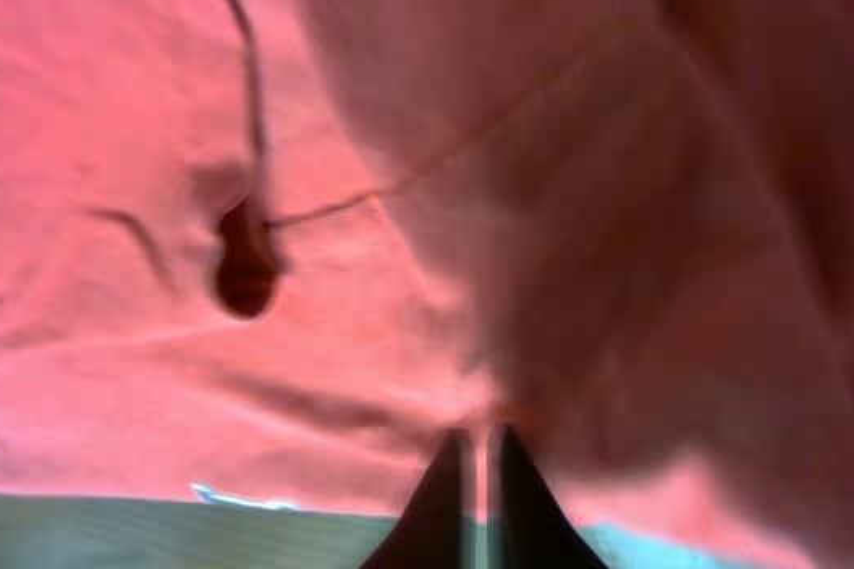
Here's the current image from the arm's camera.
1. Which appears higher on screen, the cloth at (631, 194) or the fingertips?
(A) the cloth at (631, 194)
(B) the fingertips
A
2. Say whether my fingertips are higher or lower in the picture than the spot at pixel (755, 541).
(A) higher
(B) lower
A
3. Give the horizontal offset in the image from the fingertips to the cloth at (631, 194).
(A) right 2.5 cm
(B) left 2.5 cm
A
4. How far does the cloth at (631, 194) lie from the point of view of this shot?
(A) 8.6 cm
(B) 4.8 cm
A
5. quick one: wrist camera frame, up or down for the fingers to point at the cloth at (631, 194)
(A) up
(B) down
A
